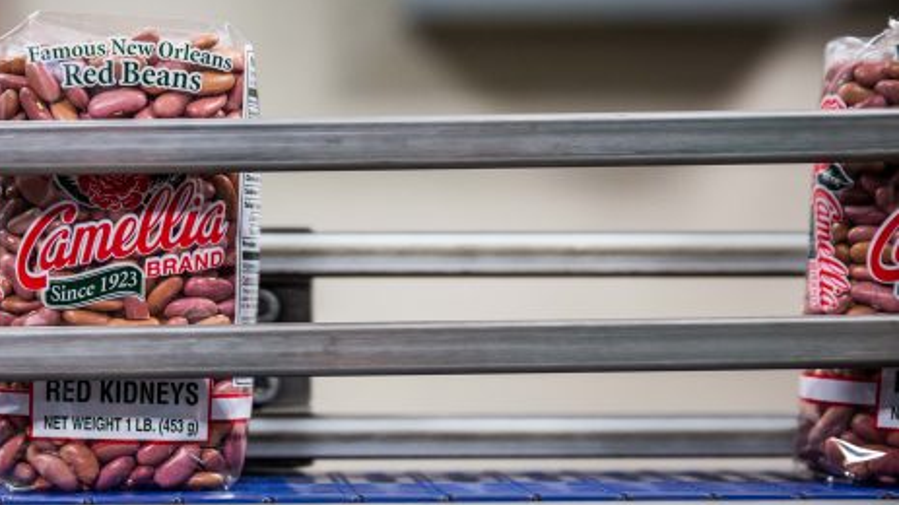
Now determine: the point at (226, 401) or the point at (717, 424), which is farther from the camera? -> The point at (717, 424) lies farther out.
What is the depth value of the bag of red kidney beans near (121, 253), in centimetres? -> Depth: 55 cm.
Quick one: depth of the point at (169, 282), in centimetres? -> Its depth is about 55 cm.
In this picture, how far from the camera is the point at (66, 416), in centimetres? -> About 55 cm from the camera.
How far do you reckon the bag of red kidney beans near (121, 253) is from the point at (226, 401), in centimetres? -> It's about 7 cm.
